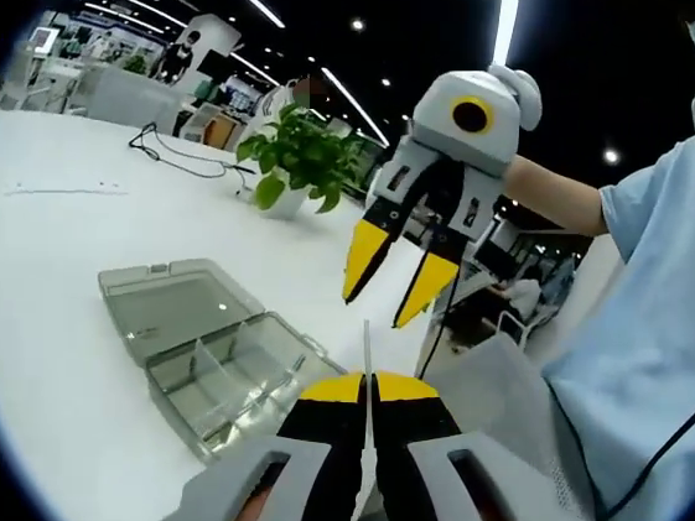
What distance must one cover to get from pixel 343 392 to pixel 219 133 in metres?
4.666

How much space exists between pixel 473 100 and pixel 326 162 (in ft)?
1.835

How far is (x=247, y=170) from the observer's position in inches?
38.58

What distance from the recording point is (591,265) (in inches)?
69.72

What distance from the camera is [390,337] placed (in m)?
0.472

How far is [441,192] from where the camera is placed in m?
0.182

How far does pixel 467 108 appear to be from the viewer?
0.128 metres

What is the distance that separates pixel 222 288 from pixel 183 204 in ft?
0.945

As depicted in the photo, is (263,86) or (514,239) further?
(514,239)

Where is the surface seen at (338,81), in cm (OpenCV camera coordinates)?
(-24.5, -363.6, 440.6)

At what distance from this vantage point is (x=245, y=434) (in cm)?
17.4

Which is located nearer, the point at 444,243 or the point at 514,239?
the point at 444,243

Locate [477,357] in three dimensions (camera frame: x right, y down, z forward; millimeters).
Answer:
(187, 143, 329)

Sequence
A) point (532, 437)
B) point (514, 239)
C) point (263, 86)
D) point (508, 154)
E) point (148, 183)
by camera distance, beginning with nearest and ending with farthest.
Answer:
point (508, 154) → point (532, 437) → point (148, 183) → point (263, 86) → point (514, 239)

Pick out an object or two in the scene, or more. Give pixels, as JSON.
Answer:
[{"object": "thin clear divider", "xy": [366, 340]}]

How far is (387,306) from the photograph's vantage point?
0.594 m

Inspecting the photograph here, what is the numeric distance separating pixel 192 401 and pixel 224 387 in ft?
0.126

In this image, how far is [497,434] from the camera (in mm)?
200
